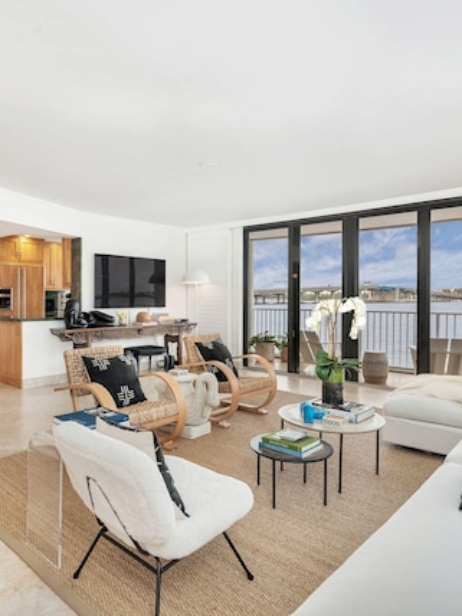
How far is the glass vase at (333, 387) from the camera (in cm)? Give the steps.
Edges: (332, 367), (332, 406)
Actual size: about 29.2 cm
Size in the image = 406 - 367 = 39 px
Focal length: about 440 px
Depth = focal length * actual size / size in the image = 440 * 29.2 / 39 = 329.4 cm
